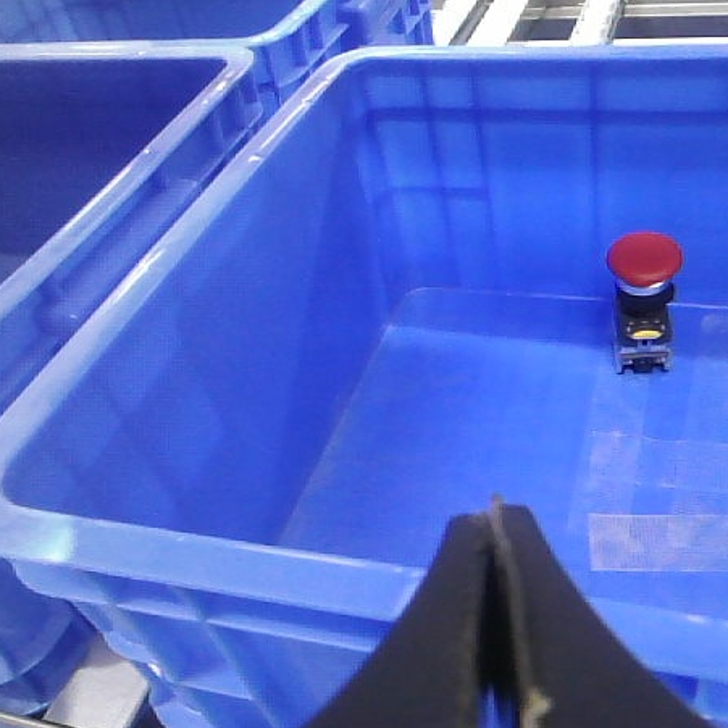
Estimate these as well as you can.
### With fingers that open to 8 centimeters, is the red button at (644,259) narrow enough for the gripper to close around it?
yes

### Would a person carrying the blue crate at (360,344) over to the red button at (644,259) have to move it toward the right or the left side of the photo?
right

